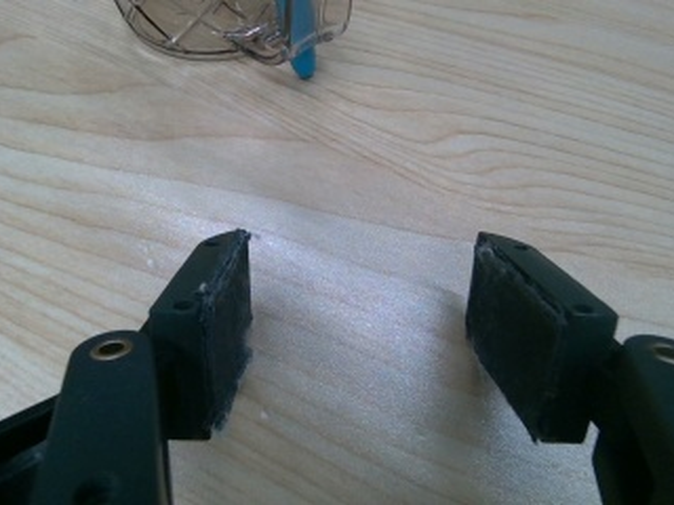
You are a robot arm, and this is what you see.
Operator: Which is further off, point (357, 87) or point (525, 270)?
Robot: point (357, 87)
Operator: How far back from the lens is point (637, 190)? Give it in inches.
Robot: 5.1
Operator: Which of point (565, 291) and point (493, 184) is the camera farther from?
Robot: point (493, 184)
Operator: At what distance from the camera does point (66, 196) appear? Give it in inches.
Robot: 4.8
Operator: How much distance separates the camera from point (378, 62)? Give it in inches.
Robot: 6.1
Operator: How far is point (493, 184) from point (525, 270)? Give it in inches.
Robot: 2.3
